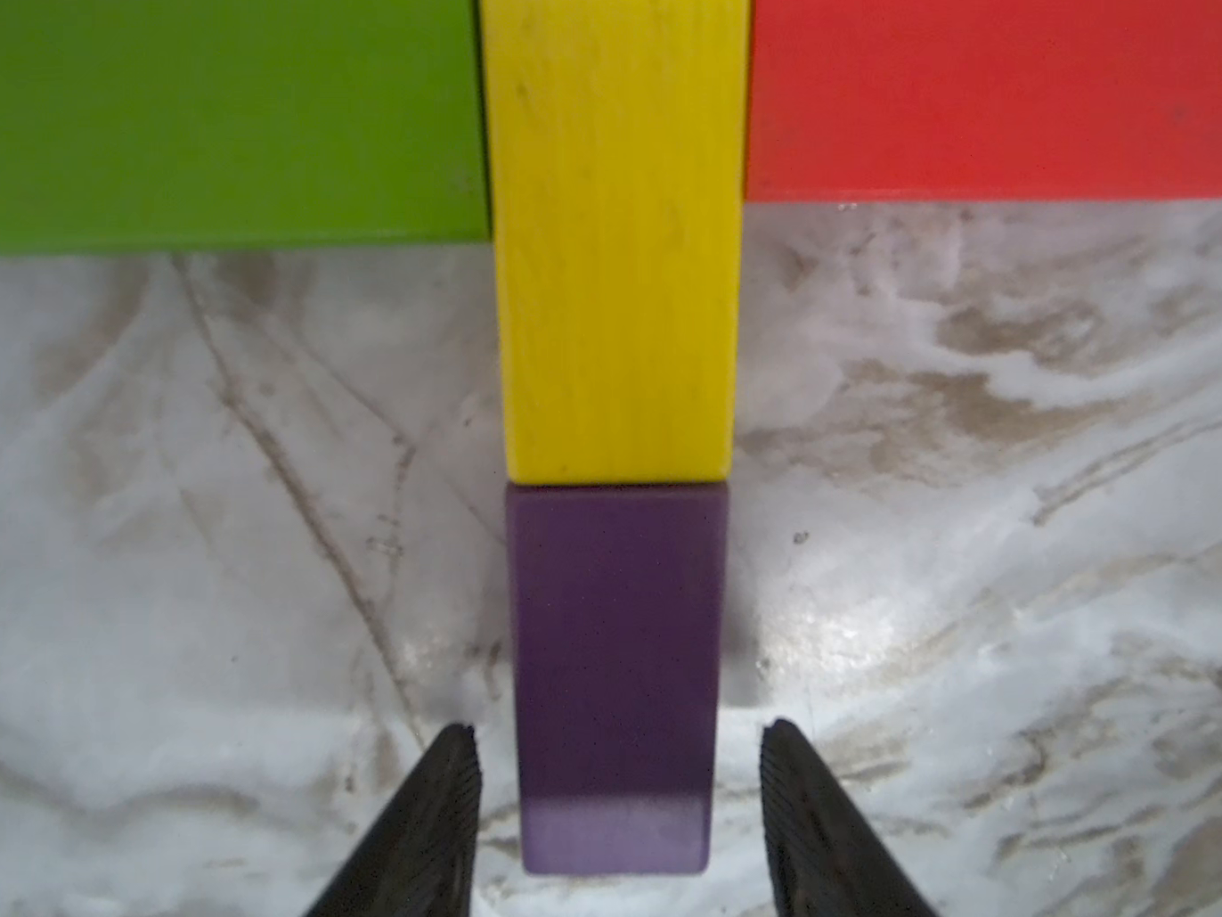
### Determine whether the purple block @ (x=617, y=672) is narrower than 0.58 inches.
Nope

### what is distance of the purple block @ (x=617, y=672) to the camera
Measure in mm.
84 millimeters

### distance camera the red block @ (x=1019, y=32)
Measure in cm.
6.4 centimeters

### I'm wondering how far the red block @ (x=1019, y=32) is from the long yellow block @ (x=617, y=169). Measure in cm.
4.5 centimeters

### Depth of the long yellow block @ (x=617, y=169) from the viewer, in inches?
2.6 inches

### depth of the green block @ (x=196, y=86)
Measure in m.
0.064 meters

